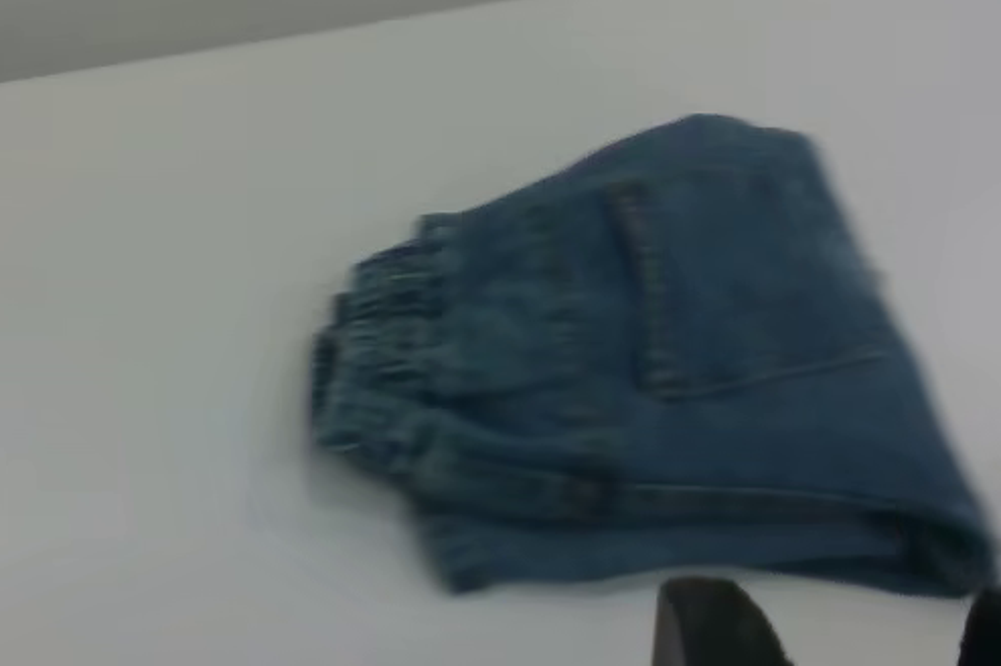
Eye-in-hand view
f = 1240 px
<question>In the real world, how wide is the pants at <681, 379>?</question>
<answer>About 11.2 in.</answer>
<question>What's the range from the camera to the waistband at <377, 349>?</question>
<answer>About 22.1 in.</answer>
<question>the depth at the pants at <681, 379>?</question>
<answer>About 22.0 in.</answer>
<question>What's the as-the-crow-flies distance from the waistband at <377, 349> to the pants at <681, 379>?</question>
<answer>About 5.4 in.</answer>
